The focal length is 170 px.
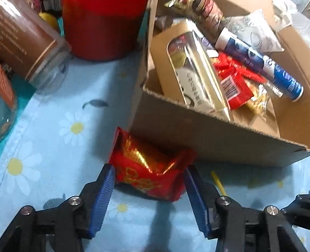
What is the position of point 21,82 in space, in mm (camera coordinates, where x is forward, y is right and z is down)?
(139, -145, -47)

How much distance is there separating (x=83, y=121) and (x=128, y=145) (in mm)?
56

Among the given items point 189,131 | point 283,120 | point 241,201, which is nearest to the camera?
point 189,131

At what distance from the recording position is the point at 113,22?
13.2 centimetres

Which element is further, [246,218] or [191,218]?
[191,218]

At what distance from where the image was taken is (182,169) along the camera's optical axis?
0.404ft

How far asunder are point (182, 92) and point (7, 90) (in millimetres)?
152

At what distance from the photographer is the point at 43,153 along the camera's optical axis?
4.75 inches

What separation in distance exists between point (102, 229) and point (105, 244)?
0.043ft

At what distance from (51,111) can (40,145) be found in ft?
0.113

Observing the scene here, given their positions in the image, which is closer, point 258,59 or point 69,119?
point 69,119

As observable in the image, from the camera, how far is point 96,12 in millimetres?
118

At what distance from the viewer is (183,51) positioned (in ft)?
0.410

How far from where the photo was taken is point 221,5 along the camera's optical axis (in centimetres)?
20.6

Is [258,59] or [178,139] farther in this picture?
[258,59]

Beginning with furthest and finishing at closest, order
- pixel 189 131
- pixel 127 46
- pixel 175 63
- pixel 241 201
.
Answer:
pixel 127 46 → pixel 241 201 → pixel 175 63 → pixel 189 131

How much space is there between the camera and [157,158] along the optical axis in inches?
4.85

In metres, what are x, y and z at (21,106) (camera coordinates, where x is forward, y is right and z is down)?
(0.129, -0.132, -0.019)

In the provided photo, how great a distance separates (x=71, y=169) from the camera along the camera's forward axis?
0.406 ft

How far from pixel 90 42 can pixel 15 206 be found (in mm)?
168

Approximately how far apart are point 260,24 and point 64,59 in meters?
0.260

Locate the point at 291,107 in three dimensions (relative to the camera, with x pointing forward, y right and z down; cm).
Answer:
(20.9, 22.3, -2.9)

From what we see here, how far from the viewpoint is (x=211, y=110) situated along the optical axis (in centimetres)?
11.6
